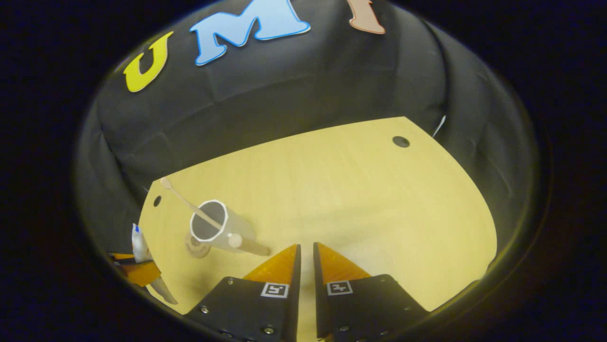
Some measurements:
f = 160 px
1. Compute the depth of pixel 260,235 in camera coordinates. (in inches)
10.2
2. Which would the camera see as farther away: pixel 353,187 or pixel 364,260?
pixel 353,187
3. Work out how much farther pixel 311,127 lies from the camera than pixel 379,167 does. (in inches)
6.7
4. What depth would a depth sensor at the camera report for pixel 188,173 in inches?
16.7
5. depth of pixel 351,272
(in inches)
3.4
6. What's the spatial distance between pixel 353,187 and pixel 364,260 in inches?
6.4
